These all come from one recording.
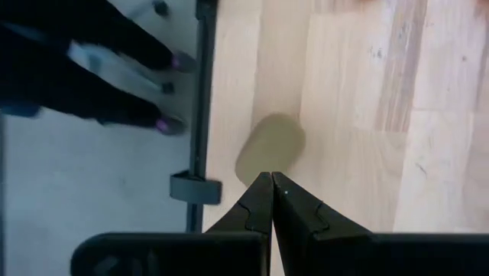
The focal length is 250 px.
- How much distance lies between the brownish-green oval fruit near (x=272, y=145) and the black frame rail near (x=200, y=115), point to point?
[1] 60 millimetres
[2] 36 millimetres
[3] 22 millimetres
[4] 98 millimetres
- 4
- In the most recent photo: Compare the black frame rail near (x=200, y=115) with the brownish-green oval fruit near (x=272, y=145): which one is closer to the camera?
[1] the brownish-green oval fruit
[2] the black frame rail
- 1
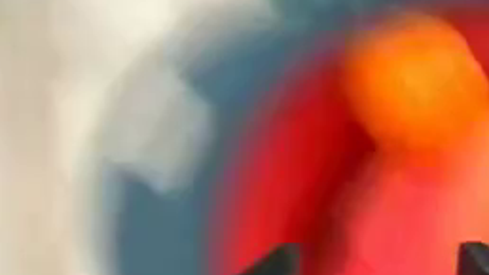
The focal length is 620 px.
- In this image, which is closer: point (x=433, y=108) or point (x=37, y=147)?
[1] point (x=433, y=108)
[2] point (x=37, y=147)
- 1
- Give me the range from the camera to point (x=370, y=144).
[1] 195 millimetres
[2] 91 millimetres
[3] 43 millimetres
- 1
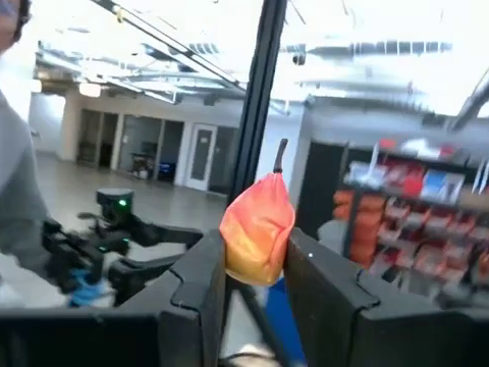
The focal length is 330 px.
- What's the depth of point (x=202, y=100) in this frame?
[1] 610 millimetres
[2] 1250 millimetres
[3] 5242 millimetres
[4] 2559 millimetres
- 3
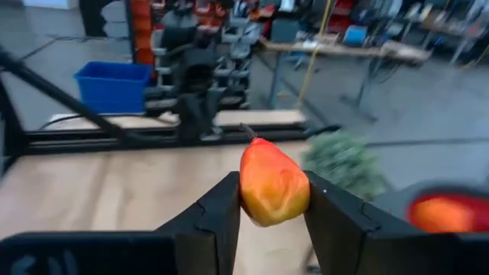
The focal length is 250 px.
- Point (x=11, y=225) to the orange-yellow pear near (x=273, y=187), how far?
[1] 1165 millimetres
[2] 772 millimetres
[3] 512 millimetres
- 3
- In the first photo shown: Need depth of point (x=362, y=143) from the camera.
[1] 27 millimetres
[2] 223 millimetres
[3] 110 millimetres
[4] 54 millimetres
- 2
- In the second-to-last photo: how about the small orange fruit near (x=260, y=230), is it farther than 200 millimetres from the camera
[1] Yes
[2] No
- 2
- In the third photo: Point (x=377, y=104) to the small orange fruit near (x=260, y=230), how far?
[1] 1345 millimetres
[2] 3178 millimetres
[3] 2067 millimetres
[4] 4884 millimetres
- 4
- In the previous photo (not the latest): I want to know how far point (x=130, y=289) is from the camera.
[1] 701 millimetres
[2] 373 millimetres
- 1
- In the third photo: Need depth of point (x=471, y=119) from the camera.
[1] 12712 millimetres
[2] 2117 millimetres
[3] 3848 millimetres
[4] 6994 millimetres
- 3
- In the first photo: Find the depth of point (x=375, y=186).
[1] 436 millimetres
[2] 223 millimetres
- 2
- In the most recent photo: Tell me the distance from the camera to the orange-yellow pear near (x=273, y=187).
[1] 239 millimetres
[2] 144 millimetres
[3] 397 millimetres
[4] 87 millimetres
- 4
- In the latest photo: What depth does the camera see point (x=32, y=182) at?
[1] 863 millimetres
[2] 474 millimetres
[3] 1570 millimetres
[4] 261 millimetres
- 2
